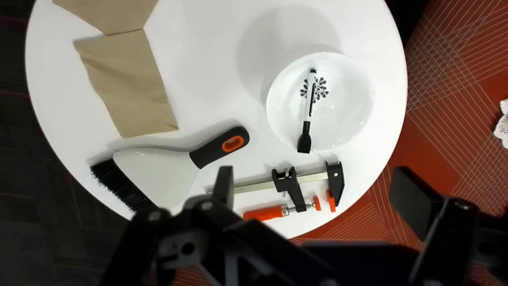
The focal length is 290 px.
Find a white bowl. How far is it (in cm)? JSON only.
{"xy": [341, 108], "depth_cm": 44.7}
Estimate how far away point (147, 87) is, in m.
0.442
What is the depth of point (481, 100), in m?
0.745
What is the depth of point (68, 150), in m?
0.513
